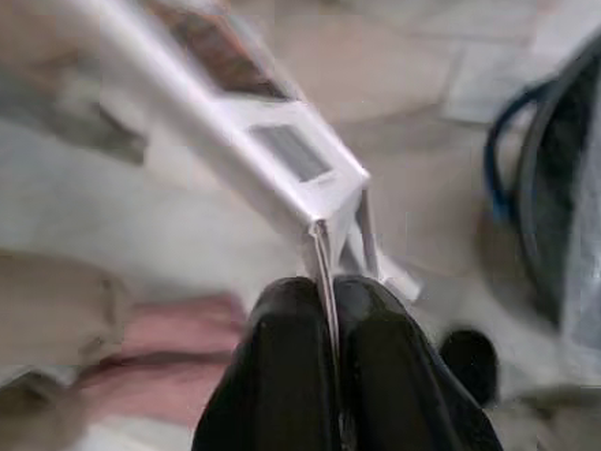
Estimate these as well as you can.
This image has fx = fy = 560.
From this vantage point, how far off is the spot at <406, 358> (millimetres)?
67 millimetres
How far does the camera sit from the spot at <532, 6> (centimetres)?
70 centimetres
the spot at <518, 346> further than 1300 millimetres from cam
No
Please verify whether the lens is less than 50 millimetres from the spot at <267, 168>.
No
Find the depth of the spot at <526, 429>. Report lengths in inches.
14 inches
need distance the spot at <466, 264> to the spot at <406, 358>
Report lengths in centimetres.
62 centimetres
